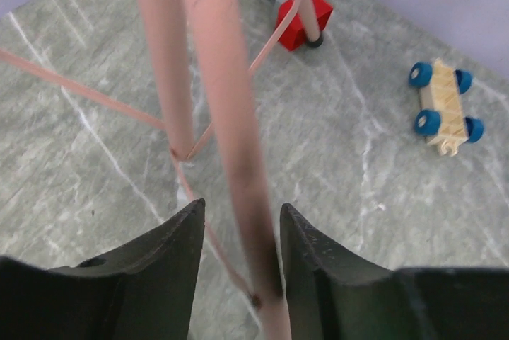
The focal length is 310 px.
**Give the horizontal offset in the image from the fingertips to the pink tripod leg at (214,15). (Unit: centimetres) Reply in plain English.**
About 0.3 centimetres to the left, I think.

**For this image, determine the depth of the pink tripod leg at (214,15). (Unit: centimetres) Reply in plain English.**
7.0 centimetres.

